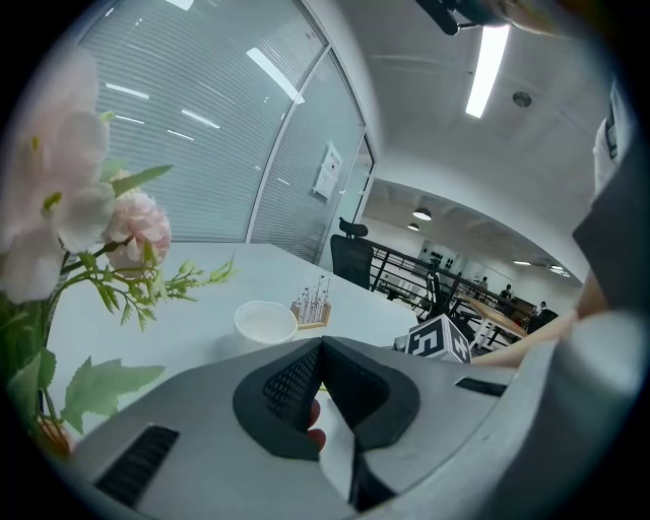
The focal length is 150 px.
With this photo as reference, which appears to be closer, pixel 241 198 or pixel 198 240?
pixel 198 240

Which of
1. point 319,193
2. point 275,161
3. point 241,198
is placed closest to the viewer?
point 241,198

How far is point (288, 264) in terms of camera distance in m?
0.790

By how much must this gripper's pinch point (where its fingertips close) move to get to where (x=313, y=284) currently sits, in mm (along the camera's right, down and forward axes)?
(-39, 8, 260)

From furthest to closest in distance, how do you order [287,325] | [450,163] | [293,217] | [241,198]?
[450,163]
[293,217]
[241,198]
[287,325]

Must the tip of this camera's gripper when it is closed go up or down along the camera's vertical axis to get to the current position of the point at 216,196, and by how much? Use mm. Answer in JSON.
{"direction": "up", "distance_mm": 369}

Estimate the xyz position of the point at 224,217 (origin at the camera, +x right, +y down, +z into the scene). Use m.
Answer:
(-0.542, -0.226, 0.722)

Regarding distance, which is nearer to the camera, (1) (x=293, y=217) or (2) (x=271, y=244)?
(2) (x=271, y=244)

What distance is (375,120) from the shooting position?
1667mm

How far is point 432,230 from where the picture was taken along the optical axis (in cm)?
371.9

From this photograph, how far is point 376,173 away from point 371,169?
14.7 centimetres

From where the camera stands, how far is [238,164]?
655mm

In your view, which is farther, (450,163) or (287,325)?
(450,163)

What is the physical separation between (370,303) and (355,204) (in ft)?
6.924

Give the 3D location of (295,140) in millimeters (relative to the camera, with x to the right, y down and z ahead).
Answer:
(-212, -817, 884)

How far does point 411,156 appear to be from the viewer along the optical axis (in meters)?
2.230

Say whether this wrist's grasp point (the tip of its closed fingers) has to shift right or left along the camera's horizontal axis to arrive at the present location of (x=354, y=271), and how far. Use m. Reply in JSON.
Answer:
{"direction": "right", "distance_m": 0.265}

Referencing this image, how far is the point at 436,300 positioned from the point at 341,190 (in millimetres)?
1774

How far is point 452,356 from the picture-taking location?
11.3cm

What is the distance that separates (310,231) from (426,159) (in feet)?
8.174

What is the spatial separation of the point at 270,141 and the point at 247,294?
0.871 m

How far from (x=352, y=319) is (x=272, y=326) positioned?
0.288 metres

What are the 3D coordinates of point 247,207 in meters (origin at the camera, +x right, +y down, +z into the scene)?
(-0.462, -0.307, 0.819)

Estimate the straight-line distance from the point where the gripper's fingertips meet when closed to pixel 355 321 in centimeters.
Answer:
40.1

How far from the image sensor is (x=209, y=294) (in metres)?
0.344

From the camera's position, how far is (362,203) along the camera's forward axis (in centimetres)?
258.0

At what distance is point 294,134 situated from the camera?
2.798 ft
